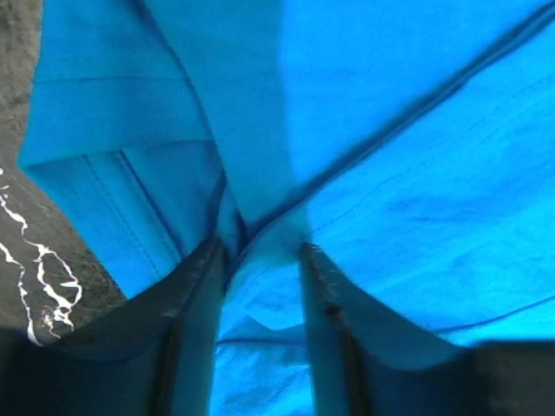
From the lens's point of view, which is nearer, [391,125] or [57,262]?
[391,125]

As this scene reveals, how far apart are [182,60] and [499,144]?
9.0 centimetres

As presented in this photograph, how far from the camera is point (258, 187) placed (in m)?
0.14

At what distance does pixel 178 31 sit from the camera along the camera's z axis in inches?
4.31

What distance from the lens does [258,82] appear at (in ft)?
0.39

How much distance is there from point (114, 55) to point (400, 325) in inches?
3.37

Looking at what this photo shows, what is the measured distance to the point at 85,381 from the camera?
4.4cm

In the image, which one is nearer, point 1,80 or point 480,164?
point 1,80

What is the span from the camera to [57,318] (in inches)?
6.54

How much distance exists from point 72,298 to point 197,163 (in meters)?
0.07

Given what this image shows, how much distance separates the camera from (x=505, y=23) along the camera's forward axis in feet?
0.39

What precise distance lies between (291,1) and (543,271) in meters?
0.13

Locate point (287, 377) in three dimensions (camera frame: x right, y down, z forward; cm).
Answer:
(0.4, 6.1, 17.8)

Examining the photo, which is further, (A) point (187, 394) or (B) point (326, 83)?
(B) point (326, 83)

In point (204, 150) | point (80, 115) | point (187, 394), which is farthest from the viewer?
point (204, 150)

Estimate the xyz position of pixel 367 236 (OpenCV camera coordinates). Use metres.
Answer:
(0.027, 0.009, 0.150)

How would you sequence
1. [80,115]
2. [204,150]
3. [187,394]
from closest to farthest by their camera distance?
[187,394] < [80,115] < [204,150]

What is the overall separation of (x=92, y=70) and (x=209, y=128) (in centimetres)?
3.2

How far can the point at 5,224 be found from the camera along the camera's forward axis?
0.14m

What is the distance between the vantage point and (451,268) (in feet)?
0.55

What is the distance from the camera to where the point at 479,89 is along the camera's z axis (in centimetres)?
12.6

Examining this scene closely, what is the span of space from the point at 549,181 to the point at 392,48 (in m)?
0.06

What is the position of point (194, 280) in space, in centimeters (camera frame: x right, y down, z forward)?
(-1.8, 1.6, 10.7)
